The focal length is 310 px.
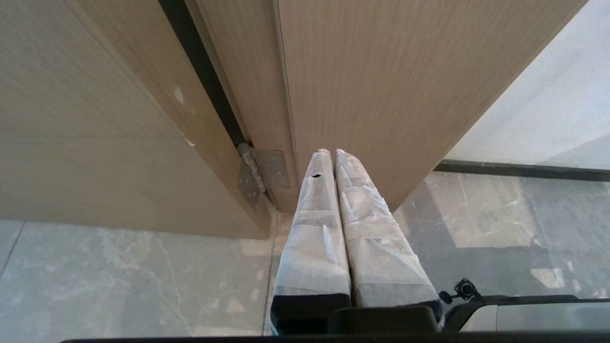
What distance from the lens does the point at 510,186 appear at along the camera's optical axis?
2.484ft

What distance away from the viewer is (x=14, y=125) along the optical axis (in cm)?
26.0

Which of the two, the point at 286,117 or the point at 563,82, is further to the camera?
the point at 563,82

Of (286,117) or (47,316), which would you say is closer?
(286,117)

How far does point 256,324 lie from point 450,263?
17.40 inches

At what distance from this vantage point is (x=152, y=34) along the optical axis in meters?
0.196

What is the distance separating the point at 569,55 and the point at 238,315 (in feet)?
2.339

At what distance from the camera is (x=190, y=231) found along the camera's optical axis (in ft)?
2.194

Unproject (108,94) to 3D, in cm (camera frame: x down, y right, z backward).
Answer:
(-5.5, -13.3, -20.8)

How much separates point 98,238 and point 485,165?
93.9 centimetres

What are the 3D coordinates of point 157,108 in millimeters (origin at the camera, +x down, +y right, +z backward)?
(-48, -105, -219)

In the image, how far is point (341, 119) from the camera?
32.5cm

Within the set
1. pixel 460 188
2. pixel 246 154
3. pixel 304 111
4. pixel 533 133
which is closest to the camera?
pixel 304 111

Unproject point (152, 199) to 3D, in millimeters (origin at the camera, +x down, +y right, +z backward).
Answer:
(34, -223, -449)

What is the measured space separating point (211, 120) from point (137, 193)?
0.200 metres

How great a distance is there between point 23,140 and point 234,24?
0.232 meters

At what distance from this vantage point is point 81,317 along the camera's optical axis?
65.8 centimetres

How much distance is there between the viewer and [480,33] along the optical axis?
20.9 cm

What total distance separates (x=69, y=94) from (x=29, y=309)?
729mm

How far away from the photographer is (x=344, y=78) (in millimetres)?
264

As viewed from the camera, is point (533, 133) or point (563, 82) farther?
point (533, 133)

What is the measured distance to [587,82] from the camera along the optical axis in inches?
18.44

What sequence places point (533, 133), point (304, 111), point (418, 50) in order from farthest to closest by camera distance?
point (533, 133)
point (304, 111)
point (418, 50)
